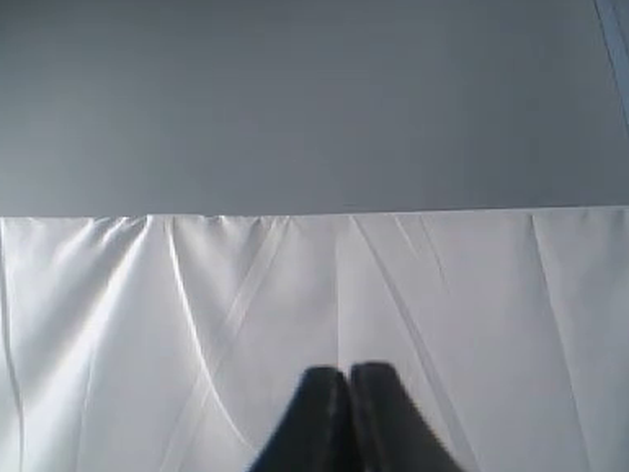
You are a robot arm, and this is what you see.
Based on this photo, what's the distance between the spot at pixel (348, 222) and the spot at pixel (260, 49)? Answer in inches. Format: JSON
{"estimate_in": 10.8}
Give me the range from the camera to the spot at pixel (234, 237). Answer in inches. Format: JSON
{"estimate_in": 31.4}
Work out how far the spot at pixel (177, 113) is from the camera's viewpoint. Answer in inches. Format: JSON
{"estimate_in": 36.0}
What depth does the camera see the spot at pixel (30, 329) at? Answer in inches. Format: JSON
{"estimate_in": 31.8}
